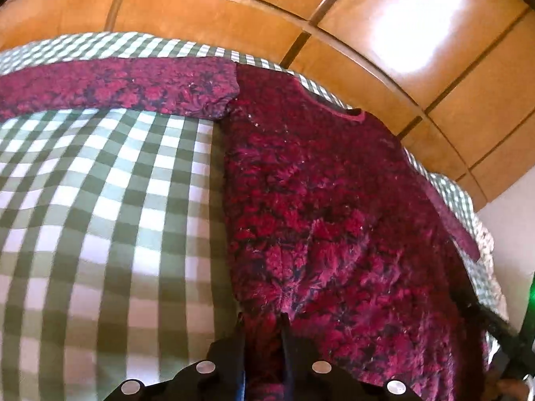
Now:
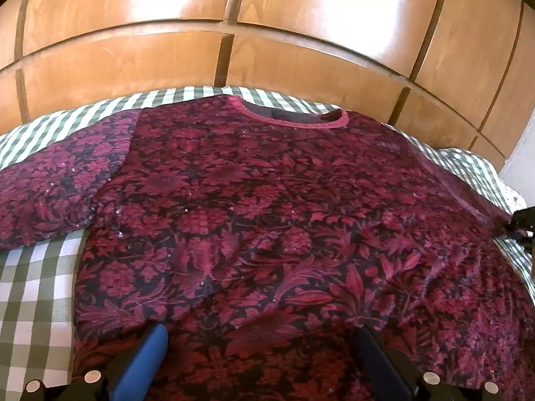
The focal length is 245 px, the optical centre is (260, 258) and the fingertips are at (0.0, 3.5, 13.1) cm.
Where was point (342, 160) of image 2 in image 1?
[359, 143]
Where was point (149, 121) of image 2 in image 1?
[245, 73]
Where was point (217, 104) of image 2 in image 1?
[286, 79]
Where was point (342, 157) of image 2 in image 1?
[359, 142]
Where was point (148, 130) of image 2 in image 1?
[247, 80]
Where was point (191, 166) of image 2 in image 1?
[280, 114]
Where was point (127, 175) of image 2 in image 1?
[247, 101]
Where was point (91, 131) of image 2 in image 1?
[202, 62]
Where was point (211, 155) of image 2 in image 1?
[287, 110]
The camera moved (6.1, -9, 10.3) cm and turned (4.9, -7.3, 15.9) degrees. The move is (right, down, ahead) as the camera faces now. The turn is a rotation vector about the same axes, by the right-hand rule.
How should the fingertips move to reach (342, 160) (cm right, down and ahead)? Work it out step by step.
In image 1: (359, 143)
Lens distortion: too large to triangulate
Depth ~ 20.1 cm
Right of the camera ~ 7.5 cm
Down from the camera ~ -8.9 cm
Offset = (right, down, depth) - fingertips = (7.5, -8.9, 20.1) - (0.0, 3.5, 13.1) = (7.5, -12.4, 7.0) cm
Is that point where the fingertips would close? no
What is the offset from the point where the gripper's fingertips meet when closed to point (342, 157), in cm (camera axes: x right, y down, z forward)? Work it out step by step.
In image 1: (359, 142)
Lens distortion: too large to triangulate
Depth ~ 20.4 cm
Right of the camera ~ 7.6 cm
Down from the camera ~ -9.3 cm
Offset = (right, down, depth) - fingertips = (7.6, -9.3, 20.4) - (0.0, 3.5, 13.1) = (7.6, -12.8, 7.3) cm
Is that point where the fingertips would close? no
